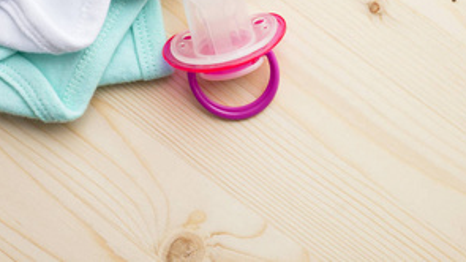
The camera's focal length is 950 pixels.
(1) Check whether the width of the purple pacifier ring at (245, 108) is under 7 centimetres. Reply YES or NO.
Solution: YES
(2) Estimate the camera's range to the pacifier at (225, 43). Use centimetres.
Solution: 37 centimetres or so.
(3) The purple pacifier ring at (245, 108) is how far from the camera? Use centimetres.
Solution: Roughly 39 centimetres.
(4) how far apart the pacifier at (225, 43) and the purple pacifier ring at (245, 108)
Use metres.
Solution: It's about 0.03 metres.
